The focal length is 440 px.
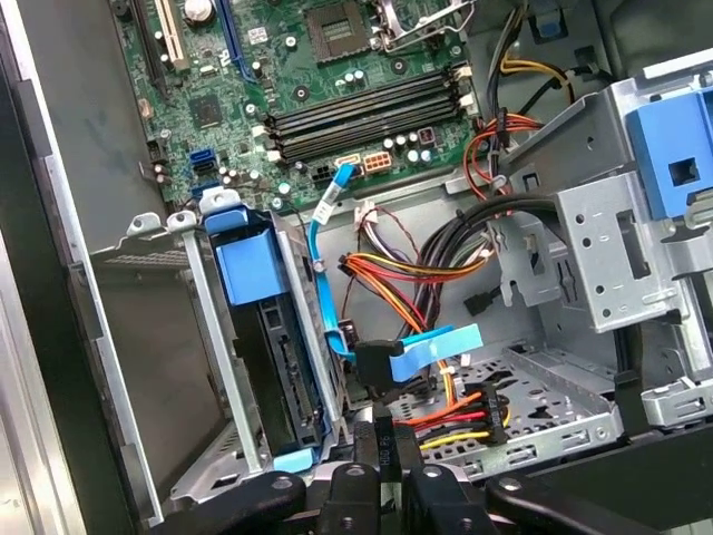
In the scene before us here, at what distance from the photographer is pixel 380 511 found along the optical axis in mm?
92

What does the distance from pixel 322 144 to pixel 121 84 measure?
150 mm

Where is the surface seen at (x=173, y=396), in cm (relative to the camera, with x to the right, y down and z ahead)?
(-10.9, 7.3, 26.0)

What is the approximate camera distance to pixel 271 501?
0.098m

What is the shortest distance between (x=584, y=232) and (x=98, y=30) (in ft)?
1.095

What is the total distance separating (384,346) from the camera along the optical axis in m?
0.132

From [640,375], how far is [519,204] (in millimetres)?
110

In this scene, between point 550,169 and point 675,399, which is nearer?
point 675,399

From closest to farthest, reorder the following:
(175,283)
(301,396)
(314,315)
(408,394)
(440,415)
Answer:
(440,415) → (301,396) → (314,315) → (408,394) → (175,283)

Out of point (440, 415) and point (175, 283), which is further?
point (175, 283)

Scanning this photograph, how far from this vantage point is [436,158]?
12.80 inches

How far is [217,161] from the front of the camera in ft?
1.071

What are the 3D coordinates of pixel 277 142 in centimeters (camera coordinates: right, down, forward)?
(-5.6, -9.4, 31.4)

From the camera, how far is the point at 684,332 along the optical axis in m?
0.180

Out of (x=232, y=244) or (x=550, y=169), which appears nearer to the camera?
(x=232, y=244)

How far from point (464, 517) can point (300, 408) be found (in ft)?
0.373

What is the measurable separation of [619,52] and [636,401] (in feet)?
0.905

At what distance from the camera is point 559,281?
28.5 centimetres

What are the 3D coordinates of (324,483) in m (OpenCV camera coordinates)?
(-0.008, 0.054, 0.114)

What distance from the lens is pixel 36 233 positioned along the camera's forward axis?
0.170 meters

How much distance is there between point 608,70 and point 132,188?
1.169 ft

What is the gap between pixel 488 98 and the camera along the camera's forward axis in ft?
1.038

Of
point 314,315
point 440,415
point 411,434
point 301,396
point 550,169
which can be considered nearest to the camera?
point 411,434
